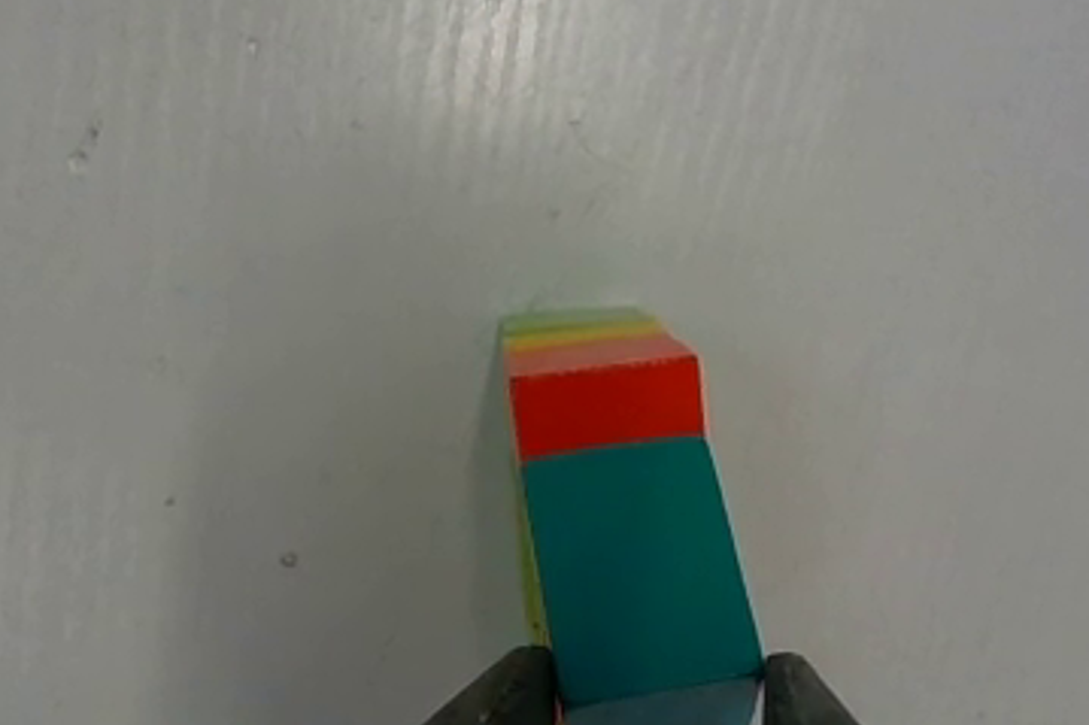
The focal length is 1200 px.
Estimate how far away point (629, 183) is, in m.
0.211
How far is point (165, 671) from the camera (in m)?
0.219
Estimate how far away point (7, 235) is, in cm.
19.4
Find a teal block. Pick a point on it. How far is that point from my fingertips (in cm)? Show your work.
Where the fingertips would meet: pixel (653, 678), depth ≈ 14.9 cm
Teal block: pixel (650, 611), depth ≈ 15.1 cm
Forward = object depth - fingertip depth = 15.1 - 14.9 = 0.2 cm
Right of the fingertips ≈ 0.0 cm
Down from the fingertips ≈ -0.8 cm
Distance = √(forward² + right² + down²) = √(0.2² + 0.0² + (-0.8)²) = 0.8 cm
